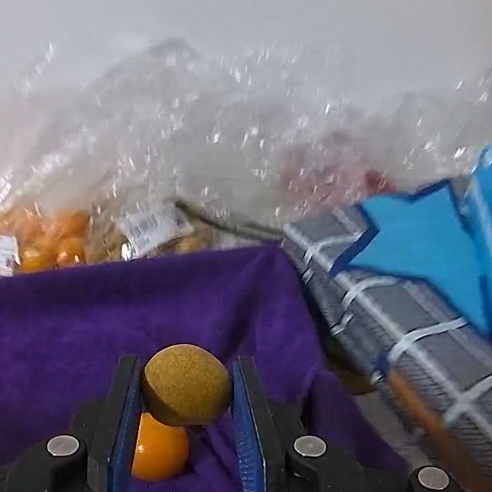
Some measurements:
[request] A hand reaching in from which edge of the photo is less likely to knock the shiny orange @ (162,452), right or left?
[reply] Right.
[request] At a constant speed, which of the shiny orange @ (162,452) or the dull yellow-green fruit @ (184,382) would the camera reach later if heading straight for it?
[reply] The shiny orange.
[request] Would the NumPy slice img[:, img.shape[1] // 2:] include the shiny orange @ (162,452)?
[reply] No.
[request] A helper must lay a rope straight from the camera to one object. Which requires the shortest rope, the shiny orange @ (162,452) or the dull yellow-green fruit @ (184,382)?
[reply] The dull yellow-green fruit.
